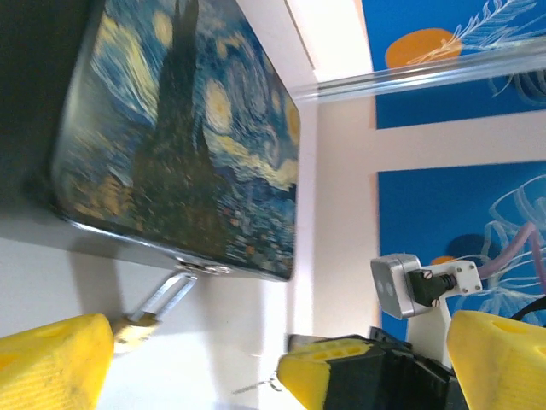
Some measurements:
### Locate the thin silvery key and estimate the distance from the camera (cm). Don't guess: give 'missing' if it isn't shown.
(256, 386), 42 cm

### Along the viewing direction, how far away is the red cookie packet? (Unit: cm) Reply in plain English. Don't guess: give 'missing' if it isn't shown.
missing

